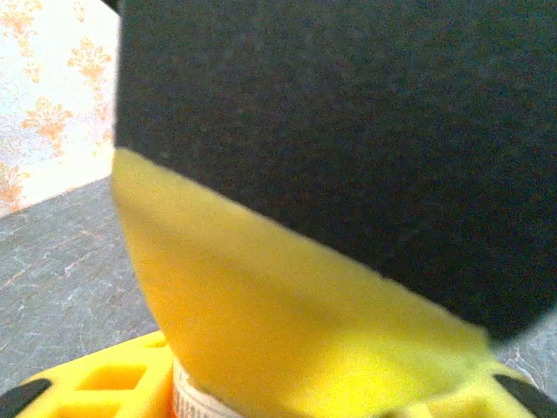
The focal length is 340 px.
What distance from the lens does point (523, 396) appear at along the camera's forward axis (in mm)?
56

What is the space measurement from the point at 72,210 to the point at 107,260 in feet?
0.410

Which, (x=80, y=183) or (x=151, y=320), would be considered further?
(x=80, y=183)

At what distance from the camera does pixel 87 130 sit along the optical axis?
0.478 m

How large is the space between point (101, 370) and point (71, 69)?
0.482 metres

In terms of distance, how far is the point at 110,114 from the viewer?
0.497 m

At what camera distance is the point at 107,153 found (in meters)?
0.514

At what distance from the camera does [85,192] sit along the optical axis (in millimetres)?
474

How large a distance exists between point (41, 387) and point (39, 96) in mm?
467

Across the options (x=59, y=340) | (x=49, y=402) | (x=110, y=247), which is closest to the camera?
(x=49, y=402)

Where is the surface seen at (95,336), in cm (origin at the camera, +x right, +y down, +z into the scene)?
(-14.7, 10.4, 27.9)

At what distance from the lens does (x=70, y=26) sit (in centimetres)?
42.0

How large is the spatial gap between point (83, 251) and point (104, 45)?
284 mm

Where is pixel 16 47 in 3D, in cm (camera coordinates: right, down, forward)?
(-29.0, -18.3, 38.3)

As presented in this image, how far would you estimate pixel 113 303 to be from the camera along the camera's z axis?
0.309 m

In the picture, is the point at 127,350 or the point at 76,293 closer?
the point at 127,350

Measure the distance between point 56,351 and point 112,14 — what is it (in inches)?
16.56

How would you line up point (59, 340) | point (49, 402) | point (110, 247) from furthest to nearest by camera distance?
1. point (110, 247)
2. point (59, 340)
3. point (49, 402)

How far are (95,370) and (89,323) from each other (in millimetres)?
263

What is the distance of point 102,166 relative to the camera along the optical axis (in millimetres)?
514

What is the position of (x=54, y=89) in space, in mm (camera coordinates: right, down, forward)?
(-276, -151, 426)

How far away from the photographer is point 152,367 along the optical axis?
6.8 cm

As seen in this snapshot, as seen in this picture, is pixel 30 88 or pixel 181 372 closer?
pixel 181 372
